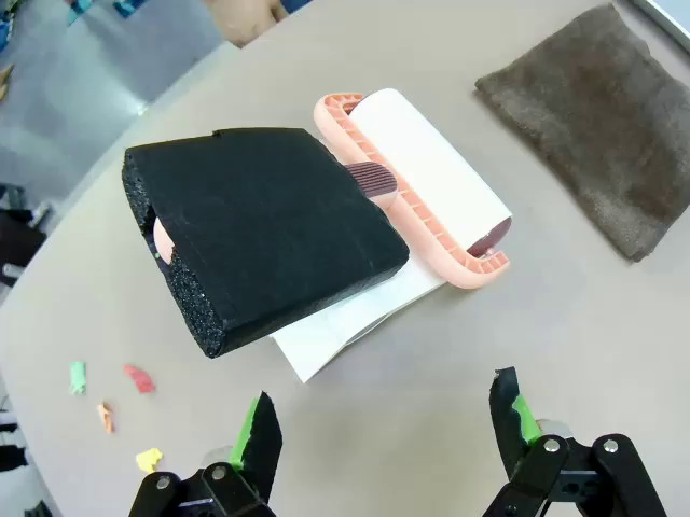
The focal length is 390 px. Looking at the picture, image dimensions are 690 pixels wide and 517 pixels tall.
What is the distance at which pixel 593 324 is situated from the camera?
0.214 m

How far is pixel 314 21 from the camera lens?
0.292 m

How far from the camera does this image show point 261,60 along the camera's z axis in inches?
11.55

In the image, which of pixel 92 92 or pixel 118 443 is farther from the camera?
pixel 92 92

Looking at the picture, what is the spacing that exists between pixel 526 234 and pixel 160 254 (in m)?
0.212

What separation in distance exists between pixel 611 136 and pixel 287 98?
242mm

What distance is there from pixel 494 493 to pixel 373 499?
3.07 inches

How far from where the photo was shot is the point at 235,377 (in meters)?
0.251

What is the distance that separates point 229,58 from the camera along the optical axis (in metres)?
0.301

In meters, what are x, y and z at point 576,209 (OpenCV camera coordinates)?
(0.153, -0.037, 0.229)

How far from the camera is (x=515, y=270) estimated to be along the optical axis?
0.755ft

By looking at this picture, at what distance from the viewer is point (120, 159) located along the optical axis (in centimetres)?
30.5

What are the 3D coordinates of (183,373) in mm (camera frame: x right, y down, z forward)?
(-116, 78, 258)

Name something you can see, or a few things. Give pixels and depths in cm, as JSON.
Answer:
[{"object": "roller", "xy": [431, 178], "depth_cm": 19.2}]

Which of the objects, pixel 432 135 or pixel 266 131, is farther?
pixel 432 135

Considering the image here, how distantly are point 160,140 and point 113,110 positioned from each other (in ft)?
4.406

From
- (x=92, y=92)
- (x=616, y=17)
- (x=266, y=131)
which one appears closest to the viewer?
(x=266, y=131)

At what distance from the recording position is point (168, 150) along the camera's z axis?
12.4cm
